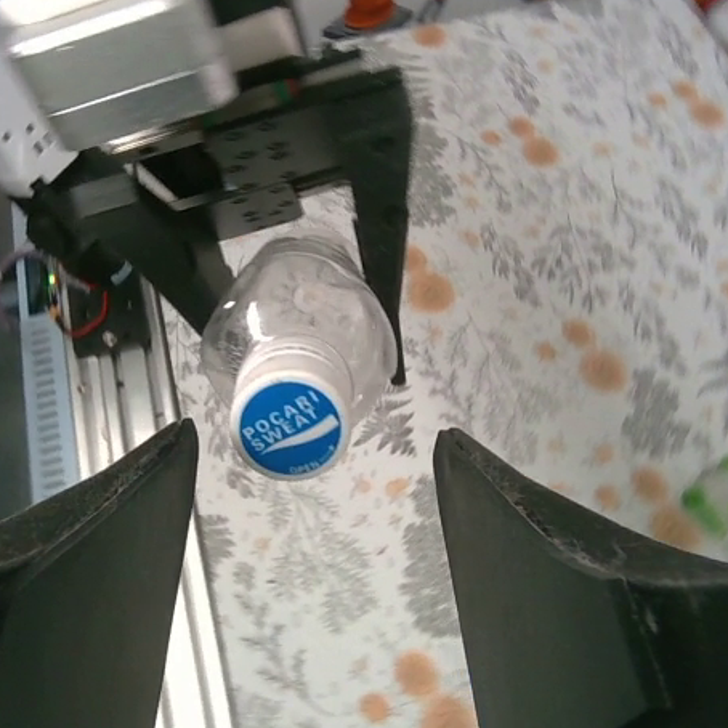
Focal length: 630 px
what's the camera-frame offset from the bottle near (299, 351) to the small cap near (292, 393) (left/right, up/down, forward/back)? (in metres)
0.001 metres to the left, 0.010 metres down, 0.011 metres back

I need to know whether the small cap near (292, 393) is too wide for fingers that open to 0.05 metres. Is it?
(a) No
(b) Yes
a

